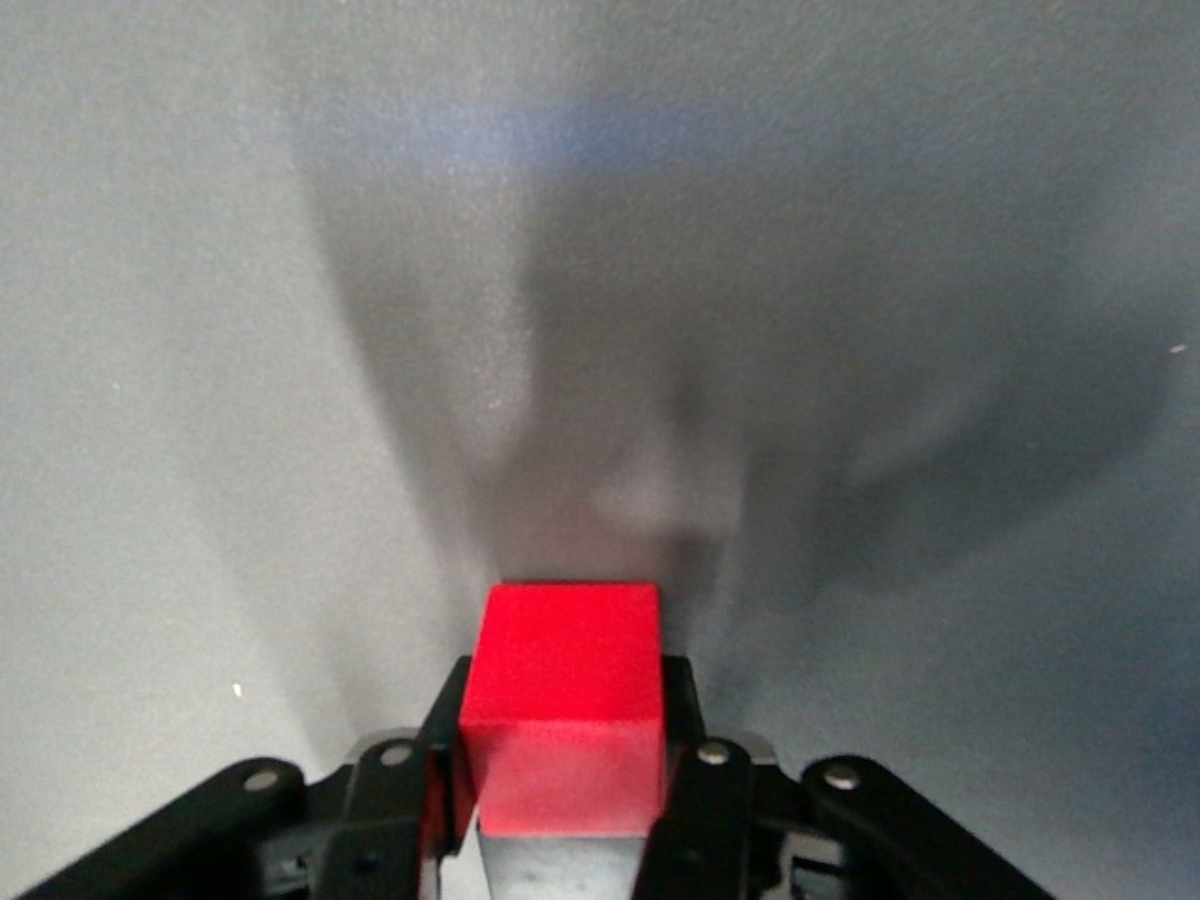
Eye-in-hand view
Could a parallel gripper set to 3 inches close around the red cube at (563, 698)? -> yes
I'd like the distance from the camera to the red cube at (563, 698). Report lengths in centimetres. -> about 12.7 centimetres
